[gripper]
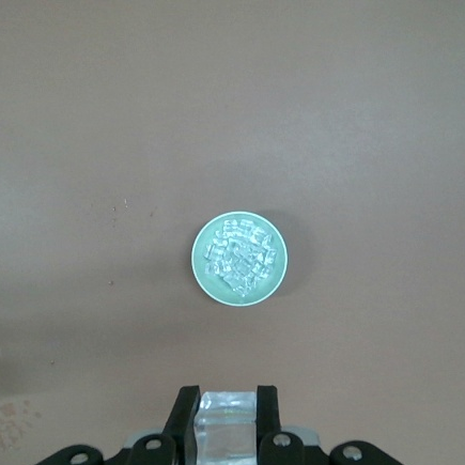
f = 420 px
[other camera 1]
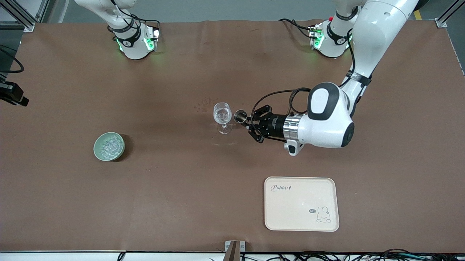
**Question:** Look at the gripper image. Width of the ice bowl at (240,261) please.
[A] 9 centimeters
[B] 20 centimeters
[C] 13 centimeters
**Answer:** C

